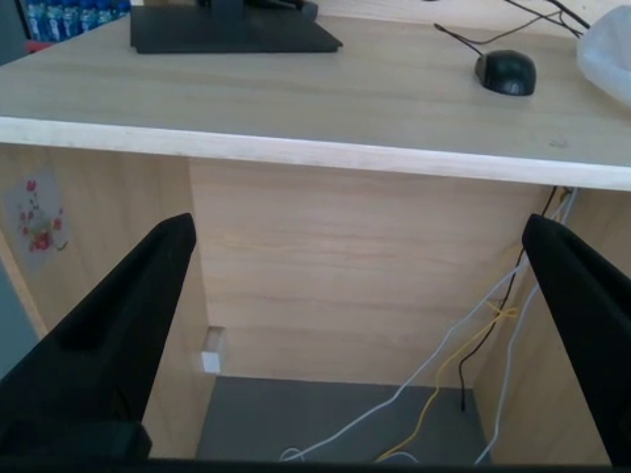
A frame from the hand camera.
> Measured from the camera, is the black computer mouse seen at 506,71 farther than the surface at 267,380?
No.
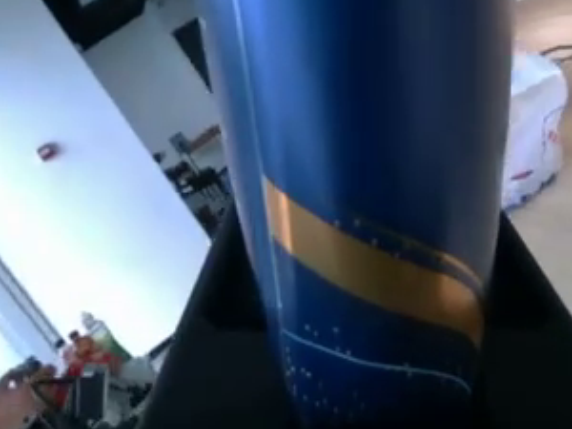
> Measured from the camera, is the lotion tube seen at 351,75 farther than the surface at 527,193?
No.
